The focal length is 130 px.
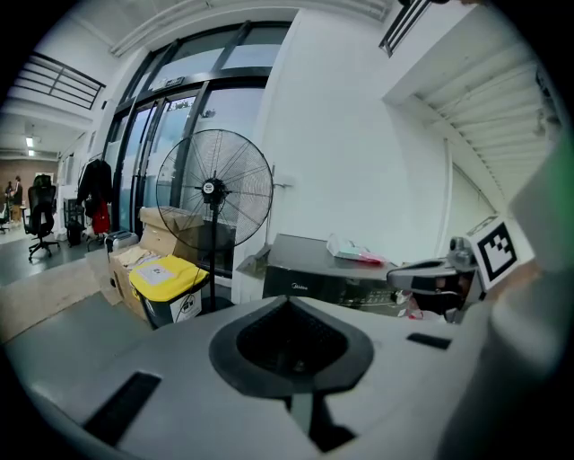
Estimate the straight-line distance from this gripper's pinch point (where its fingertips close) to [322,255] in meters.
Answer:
0.458

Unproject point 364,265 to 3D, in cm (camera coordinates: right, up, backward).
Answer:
(30.6, -13.9, -47.9)

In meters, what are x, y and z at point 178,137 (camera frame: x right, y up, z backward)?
(-1.383, 1.185, -1.261)

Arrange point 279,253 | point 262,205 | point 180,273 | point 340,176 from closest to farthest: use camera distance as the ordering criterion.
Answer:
point 279,253 < point 180,273 < point 262,205 < point 340,176

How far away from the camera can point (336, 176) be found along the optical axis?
1056mm

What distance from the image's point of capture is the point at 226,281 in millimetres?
1474

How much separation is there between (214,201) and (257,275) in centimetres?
59.0

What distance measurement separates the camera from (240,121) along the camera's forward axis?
1.268m

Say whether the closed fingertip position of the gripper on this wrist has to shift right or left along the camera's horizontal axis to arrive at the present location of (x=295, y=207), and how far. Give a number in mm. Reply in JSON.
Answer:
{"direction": "right", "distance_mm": 65}

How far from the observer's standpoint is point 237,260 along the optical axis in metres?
1.126

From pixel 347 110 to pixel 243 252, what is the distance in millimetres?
1615

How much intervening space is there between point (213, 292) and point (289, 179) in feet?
3.754

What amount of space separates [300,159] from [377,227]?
3.014 feet

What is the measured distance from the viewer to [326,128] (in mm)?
993

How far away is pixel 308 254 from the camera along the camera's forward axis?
0.528 m

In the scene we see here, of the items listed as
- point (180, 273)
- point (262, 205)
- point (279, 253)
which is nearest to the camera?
point (279, 253)

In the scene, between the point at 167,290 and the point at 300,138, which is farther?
the point at 300,138

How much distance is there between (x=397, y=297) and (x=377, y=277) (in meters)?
0.130

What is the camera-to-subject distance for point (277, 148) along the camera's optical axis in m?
1.024

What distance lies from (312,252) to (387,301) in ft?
1.123

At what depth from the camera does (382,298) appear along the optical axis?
0.380 metres

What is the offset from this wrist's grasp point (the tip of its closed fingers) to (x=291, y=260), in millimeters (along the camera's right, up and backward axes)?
(7, -47, -332)

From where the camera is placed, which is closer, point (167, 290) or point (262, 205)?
point (167, 290)

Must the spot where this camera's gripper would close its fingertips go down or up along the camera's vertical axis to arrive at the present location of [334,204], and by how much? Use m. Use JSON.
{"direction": "up", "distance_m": 0.269}

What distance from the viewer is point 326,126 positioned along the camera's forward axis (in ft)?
3.246

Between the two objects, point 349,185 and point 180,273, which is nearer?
point 180,273

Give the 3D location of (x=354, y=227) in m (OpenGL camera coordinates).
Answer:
(0.601, 0.020, -1.121)
